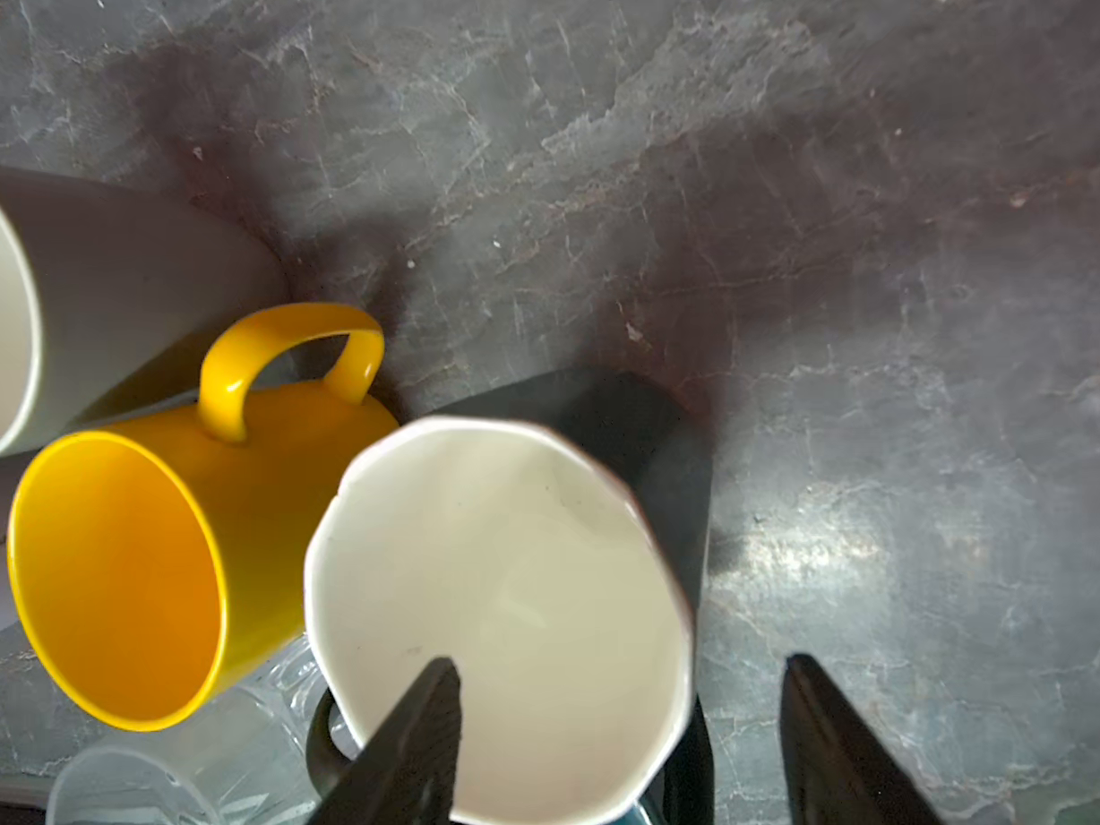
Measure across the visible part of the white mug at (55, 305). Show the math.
Real size ≈ 7.6 cm
Edge pixels: (29, 450), (78, 180)
Size in the image = sqrt((78 - 29)^2 + (450 - 180)^2) = 274 px
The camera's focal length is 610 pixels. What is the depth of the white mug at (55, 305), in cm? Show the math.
Distance from the camera = focal length * real size / size in the image = 610 * 7.6 / 274 = 16.9 cm
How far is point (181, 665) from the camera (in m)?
0.183
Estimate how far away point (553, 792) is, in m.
0.127
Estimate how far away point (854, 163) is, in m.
0.197
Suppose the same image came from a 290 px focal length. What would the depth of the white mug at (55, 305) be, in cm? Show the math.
Distance from the camera = focal length * real size / size in the image = 290 * 7.6 / 274 = 8.0 cm
